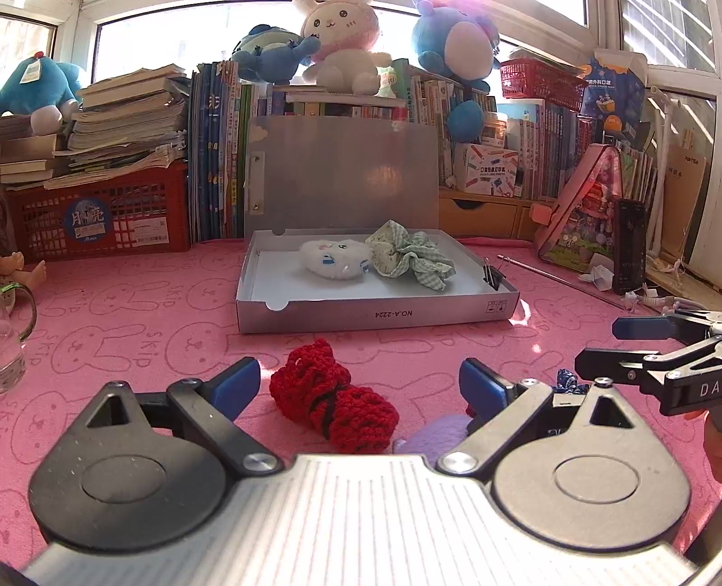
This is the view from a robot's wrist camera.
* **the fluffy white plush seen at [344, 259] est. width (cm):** 4.7
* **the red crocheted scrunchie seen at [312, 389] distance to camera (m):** 0.196
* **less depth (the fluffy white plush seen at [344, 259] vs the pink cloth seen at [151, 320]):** pink cloth
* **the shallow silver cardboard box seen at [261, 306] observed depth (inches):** 11.5
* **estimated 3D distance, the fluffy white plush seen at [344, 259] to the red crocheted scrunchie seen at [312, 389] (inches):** 9.0
